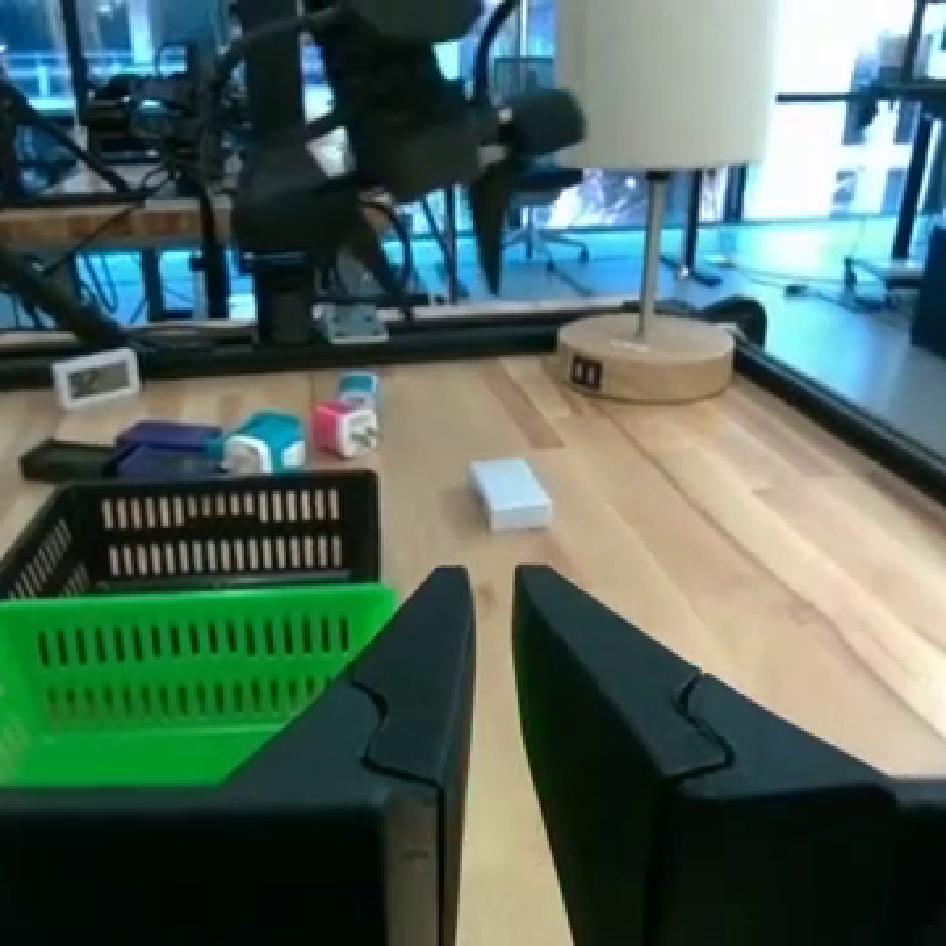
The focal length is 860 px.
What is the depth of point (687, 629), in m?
0.388
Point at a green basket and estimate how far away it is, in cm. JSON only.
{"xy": [124, 687], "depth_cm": 32.5}
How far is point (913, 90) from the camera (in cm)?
376.8
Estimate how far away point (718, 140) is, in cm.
57.1
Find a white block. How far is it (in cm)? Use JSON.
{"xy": [516, 500], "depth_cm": 47.7}
